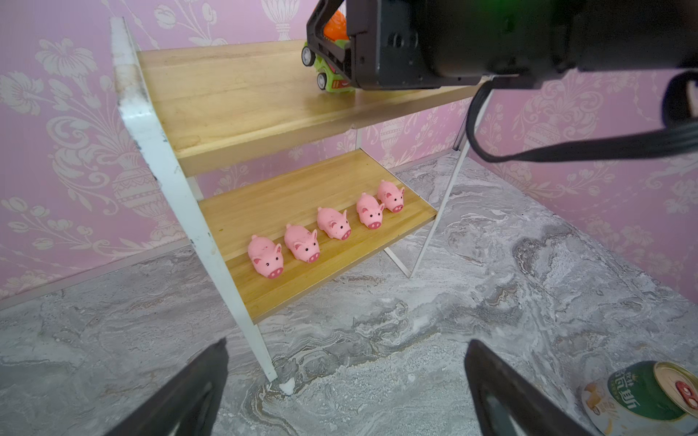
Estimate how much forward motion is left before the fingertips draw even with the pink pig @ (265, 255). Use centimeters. Approx. 15.3 cm.
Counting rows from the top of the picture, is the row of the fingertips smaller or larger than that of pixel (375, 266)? The row number is larger for the fingertips.
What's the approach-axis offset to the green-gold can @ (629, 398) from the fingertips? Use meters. About 0.104 m.
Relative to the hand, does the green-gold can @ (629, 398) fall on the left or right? The answer is right.
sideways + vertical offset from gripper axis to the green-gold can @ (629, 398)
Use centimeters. It's 33.6 cm to the right and 22.6 cm down.
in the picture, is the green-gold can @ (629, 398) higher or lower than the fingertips The green-gold can @ (629, 398) is lower in the picture.
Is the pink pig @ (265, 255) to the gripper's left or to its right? Left.
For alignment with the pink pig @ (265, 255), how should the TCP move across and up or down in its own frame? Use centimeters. The in-plane displacement from the gripper axis to the pink pig @ (265, 255) amounts to 8.6 cm to the left and 6.7 cm down.
